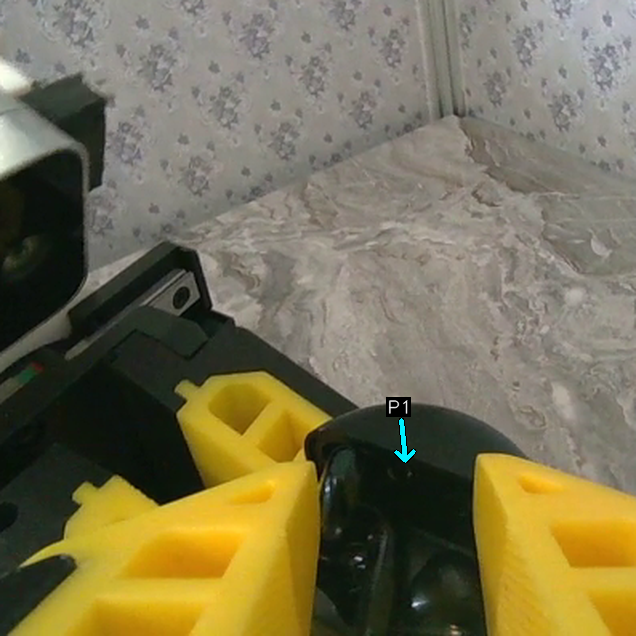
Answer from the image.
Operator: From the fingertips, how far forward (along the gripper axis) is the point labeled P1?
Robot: about 0.6cm
